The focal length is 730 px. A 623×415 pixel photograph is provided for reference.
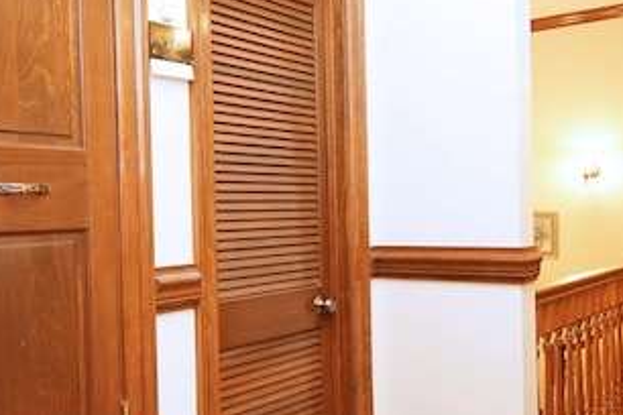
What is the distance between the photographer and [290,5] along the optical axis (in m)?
2.22

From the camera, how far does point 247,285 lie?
6.78 ft

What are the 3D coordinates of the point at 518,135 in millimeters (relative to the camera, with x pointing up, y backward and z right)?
(210, -2097, 605)

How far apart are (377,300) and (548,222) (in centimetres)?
440

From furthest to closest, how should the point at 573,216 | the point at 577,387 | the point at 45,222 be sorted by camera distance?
the point at 573,216, the point at 577,387, the point at 45,222

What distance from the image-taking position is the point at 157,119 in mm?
1718

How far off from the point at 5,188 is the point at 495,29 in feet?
4.62

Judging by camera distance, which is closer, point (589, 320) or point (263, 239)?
point (263, 239)

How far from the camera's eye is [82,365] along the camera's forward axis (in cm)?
153

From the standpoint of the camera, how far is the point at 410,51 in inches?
91.1

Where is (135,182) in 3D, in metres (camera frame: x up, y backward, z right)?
(0.05, -1.63, -0.38)

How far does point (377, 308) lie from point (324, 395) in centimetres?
33

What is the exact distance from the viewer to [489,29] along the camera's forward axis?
2142 mm

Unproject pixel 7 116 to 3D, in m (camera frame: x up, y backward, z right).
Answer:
(0.17, -1.42, -0.56)

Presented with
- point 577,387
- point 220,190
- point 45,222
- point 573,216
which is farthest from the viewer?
point 573,216

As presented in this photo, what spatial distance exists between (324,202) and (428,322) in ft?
1.65

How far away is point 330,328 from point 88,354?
3.06 ft

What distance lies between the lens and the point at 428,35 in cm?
227

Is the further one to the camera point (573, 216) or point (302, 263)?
point (573, 216)

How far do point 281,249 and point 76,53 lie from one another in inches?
34.0

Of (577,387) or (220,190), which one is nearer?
(220,190)

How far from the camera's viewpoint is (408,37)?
7.60 ft

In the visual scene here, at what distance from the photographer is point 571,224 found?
621 centimetres
